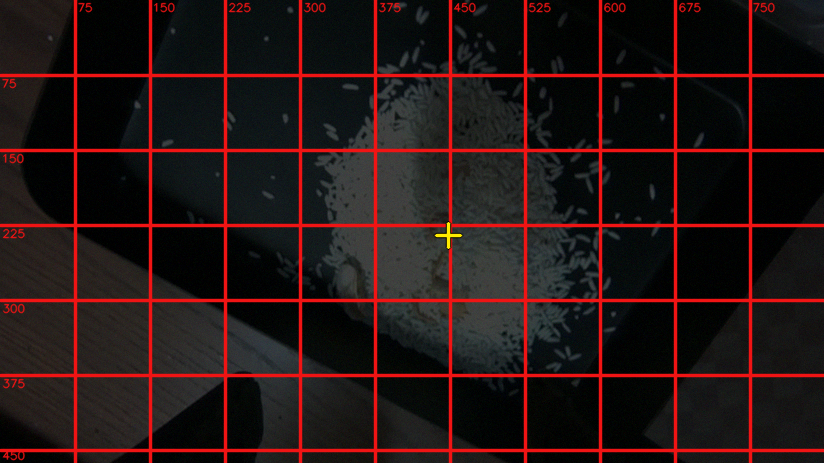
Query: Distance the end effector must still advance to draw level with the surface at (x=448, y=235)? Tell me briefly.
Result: Looks like 112 mm.
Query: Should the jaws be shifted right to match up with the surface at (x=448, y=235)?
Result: yep
